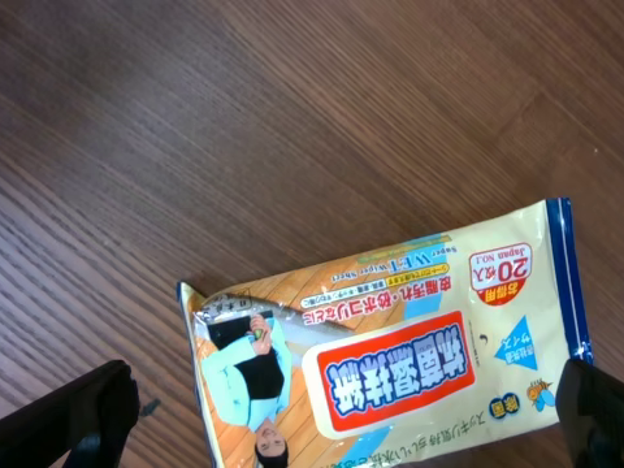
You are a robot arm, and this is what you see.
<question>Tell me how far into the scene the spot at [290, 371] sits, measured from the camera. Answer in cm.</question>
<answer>21.0 centimetres.</answer>
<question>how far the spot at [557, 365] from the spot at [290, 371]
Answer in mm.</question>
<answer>160 millimetres.</answer>
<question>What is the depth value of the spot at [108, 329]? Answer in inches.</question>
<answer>9.3 inches.</answer>
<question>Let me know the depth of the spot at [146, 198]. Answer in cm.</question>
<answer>23.3 centimetres.</answer>
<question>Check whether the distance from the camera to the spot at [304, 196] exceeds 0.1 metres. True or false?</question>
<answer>True.</answer>
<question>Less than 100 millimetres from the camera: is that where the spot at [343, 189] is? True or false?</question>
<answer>False.</answer>
